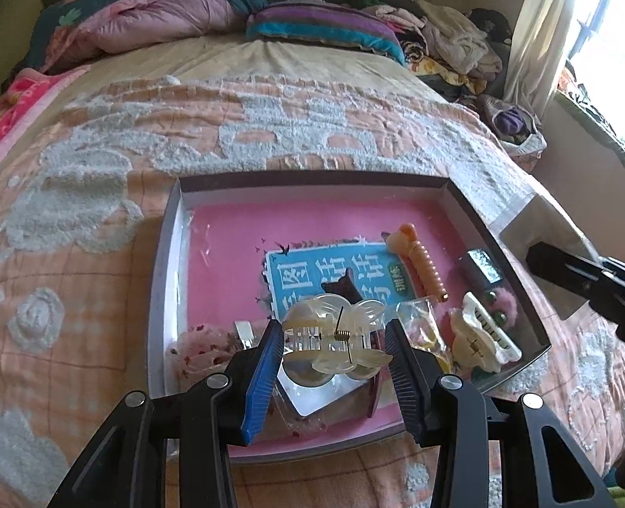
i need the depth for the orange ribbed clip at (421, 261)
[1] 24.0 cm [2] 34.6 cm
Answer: [1]
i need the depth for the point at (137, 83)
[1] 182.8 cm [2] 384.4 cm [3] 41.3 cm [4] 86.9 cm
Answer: [3]
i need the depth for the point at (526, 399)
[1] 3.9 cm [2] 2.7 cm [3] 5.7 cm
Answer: [3]
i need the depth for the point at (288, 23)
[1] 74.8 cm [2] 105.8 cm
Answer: [1]
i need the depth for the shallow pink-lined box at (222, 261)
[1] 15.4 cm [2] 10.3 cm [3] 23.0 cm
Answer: [3]
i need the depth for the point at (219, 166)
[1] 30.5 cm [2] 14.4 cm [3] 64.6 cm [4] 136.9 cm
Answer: [1]
